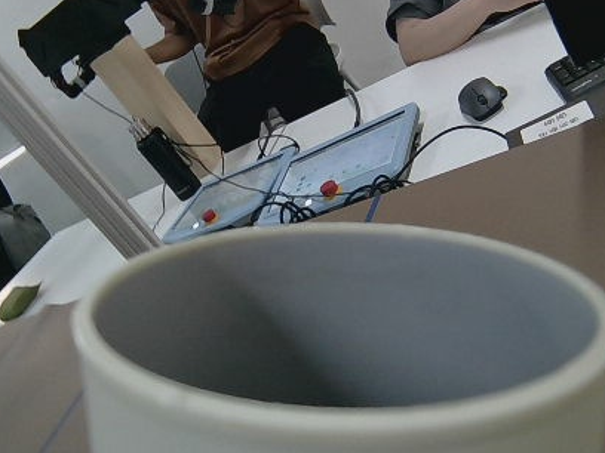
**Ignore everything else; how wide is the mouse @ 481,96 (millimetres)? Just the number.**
63

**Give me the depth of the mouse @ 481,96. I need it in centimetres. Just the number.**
108.8

